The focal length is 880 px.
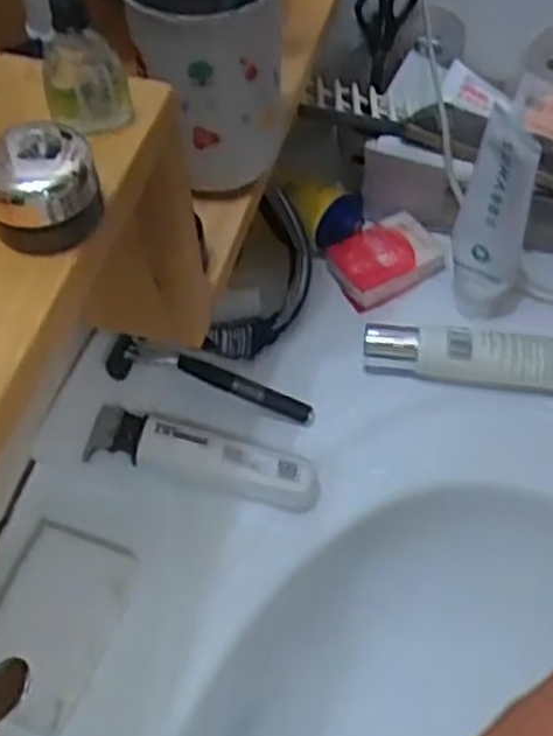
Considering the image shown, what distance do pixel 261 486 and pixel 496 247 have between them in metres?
0.231

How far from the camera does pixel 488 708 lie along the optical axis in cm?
57.8

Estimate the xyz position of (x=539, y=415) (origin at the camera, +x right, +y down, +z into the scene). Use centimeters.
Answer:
(18.2, 3.3, 60.4)

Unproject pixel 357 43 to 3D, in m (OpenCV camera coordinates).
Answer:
(0.065, -0.260, 0.682)

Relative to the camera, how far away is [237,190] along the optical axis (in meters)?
0.467

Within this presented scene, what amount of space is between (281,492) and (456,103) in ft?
1.140

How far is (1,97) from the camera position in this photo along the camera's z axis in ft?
1.043

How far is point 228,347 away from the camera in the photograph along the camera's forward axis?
2.002 feet

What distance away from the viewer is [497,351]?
59.2 centimetres

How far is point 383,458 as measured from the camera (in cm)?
59.1

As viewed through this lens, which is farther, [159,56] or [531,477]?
[531,477]

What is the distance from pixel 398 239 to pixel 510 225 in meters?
0.095

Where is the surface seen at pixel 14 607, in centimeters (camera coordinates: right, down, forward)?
(-14.7, 13.3, 51.2)

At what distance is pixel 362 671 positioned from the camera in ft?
1.902

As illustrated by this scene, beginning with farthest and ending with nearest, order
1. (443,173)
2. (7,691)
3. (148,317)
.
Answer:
(443,173)
(148,317)
(7,691)

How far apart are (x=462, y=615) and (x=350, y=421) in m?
0.144

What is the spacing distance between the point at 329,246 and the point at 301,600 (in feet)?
0.852

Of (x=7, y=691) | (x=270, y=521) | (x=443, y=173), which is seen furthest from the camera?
(x=443, y=173)

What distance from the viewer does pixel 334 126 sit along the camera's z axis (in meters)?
0.650

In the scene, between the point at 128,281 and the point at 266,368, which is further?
the point at 266,368

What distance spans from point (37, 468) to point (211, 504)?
0.378 ft

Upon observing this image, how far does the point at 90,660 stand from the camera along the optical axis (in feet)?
1.631

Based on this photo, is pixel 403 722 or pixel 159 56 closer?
pixel 159 56
